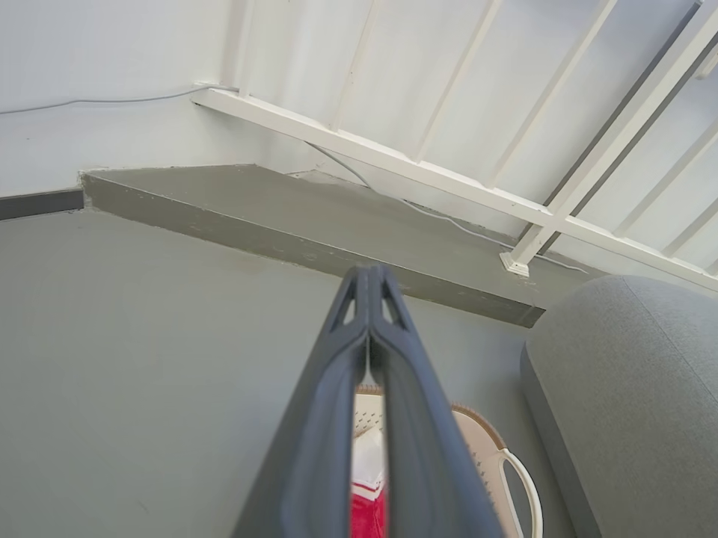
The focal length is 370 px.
the surface at x=686, y=464 depth value (centimetres) = 40
camera-to-surface at x=285, y=33 distance (centimetres) = 71
dist the surface at x=285, y=33 to the surface at x=560, y=254 (centimetres) = 100
point-to-point distance the surface at x=100, y=65–the surface at x=482, y=184 (centimetres) = 76
the surface at x=347, y=144 / the surface at x=295, y=35 distance (centimetres) = 25
the surface at x=482, y=184 z distance from camera (centimetres) = 84
farther one between the surface at x=560, y=254 and the surface at x=347, y=144 = surface at x=560, y=254
